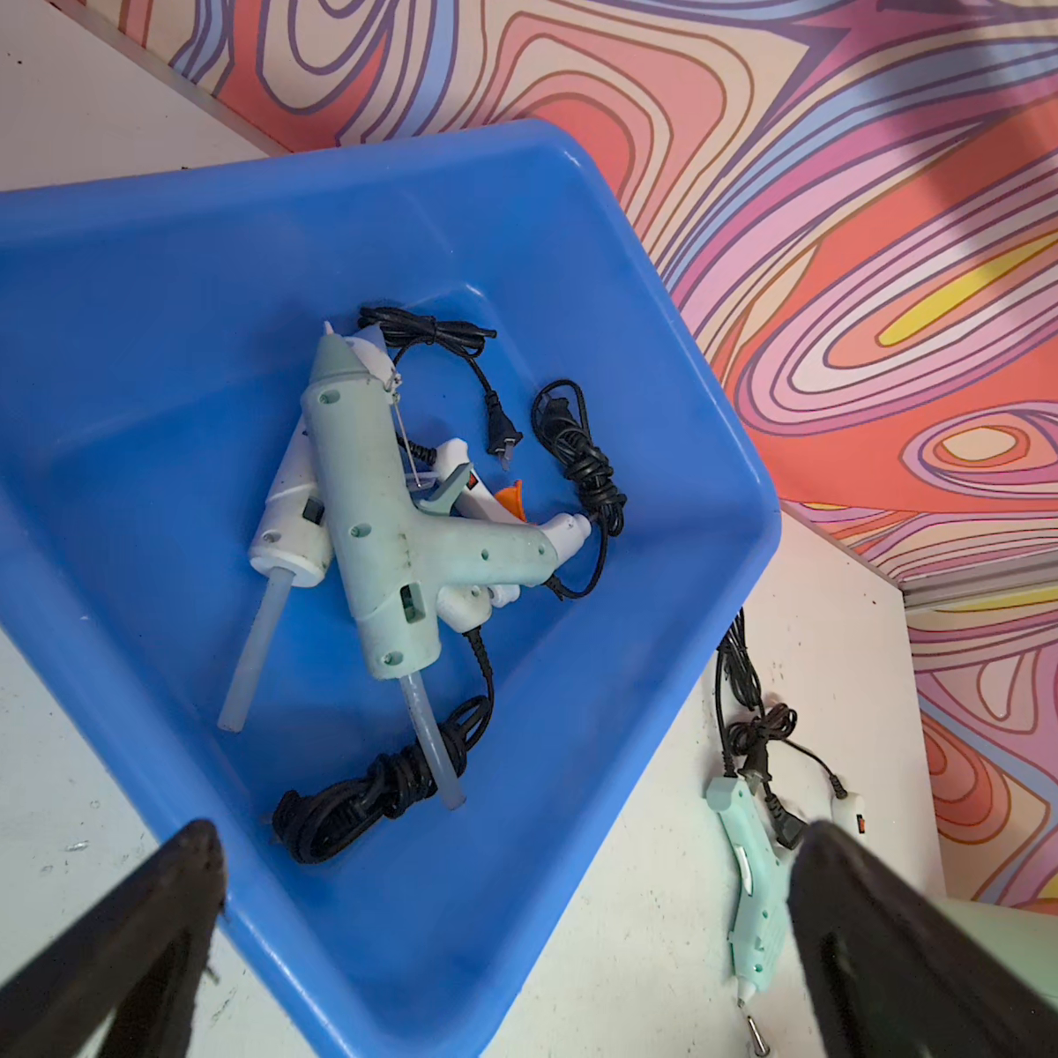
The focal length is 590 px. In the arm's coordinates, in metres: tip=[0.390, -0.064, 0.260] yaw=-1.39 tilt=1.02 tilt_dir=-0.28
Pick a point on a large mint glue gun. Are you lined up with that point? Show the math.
Large mint glue gun: at (411, 553)
Going straight down, the gripper lands at: (202, 813)
Offset right in the picture ≈ 0.061 m
Offset up in the picture ≈ 0.110 m
Picture right, in the arm's axes = (cos(yaw), sin(yaw)) = (cos(-1.39), sin(-1.39)) = (0.180, -0.984)
Picture up, in the arm's axes = (-sin(yaw), cos(yaw)) = (0.984, 0.180)
Move = offset right * picture right + offset up * picture up = 0.061 * (0.180, -0.984) + 0.110 * (0.984, 0.180) = (0.119, -0.040) m
New position = tip + move = (0.390, -0.064) + (0.119, -0.040) = (0.509, -0.104) m
Length of the move = sqrt(0.119^2 + (-0.040)^2) = 0.126 m
Lined up (within 0.02 m)? 0.126 >= 0.02, so no
